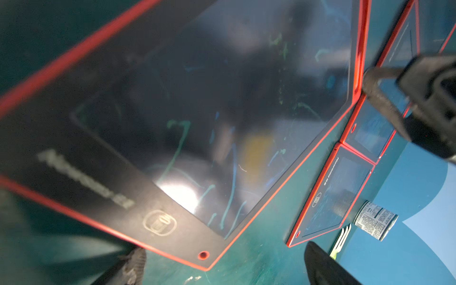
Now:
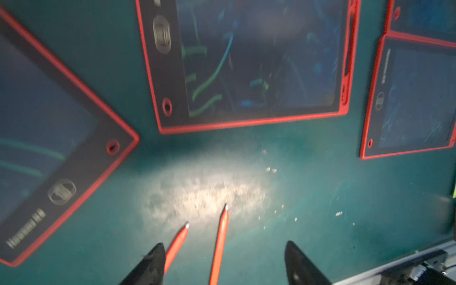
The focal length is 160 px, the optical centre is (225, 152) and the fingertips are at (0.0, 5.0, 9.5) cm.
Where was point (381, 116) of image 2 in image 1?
[313, 211]
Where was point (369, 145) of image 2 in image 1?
[296, 236]
